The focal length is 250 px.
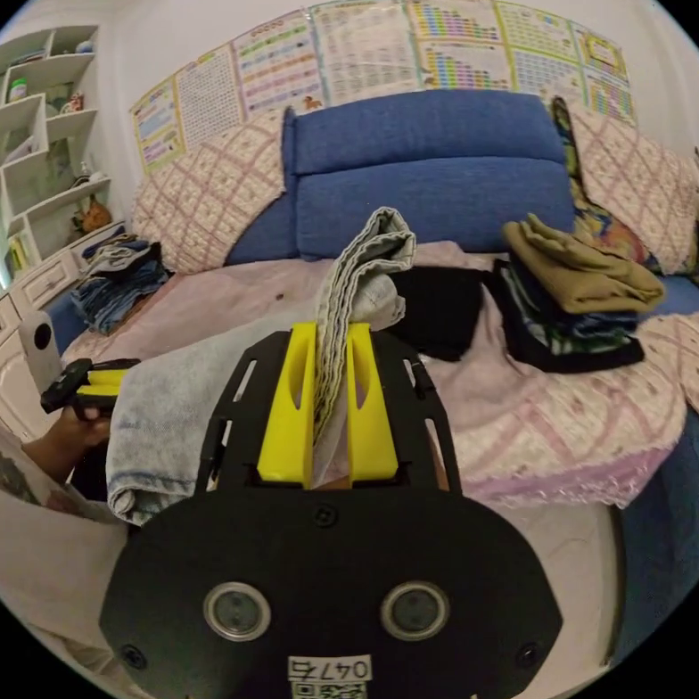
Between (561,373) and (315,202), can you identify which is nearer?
(561,373)

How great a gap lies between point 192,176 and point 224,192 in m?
0.281

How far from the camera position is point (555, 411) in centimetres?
34.5

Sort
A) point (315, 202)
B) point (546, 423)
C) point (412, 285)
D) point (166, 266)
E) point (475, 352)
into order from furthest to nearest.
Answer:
1. point (166, 266)
2. point (315, 202)
3. point (412, 285)
4. point (475, 352)
5. point (546, 423)

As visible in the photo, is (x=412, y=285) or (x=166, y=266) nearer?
(x=412, y=285)

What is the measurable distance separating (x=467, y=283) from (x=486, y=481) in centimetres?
53.7

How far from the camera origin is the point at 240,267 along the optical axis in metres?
1.115

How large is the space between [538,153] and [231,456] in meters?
1.266

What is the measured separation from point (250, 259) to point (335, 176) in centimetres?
56.8

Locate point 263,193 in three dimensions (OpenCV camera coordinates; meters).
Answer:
(-0.383, -0.686, 0.940)

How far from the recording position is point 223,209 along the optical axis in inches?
38.80

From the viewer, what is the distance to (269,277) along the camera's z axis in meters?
0.991

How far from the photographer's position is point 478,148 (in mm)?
697

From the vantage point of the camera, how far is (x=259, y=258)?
1.108m

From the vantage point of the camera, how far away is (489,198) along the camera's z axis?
731 mm

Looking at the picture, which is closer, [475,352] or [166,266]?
[475,352]

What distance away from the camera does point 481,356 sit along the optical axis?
47.7 centimetres

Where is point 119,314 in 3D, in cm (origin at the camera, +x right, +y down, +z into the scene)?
(-120.2, -15.3, 97.4)

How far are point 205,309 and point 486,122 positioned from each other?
4.323 ft

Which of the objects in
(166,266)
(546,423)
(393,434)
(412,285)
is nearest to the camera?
(393,434)

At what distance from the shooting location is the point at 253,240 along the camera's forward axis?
41.32 inches

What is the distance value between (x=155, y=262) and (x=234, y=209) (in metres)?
0.608

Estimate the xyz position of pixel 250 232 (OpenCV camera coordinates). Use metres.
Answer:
(-0.456, -0.533, 1.026)
